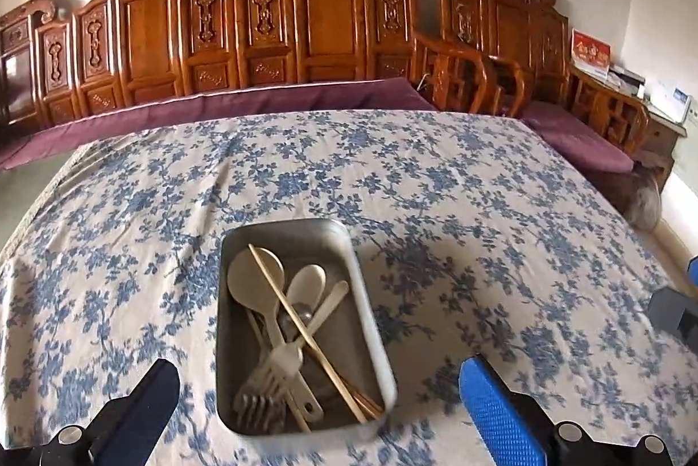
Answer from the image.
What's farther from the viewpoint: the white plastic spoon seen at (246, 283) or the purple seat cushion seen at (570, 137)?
the purple seat cushion
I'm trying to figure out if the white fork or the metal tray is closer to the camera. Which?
the white fork
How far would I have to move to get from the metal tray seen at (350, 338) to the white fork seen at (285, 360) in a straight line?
about 7.8 centimetres
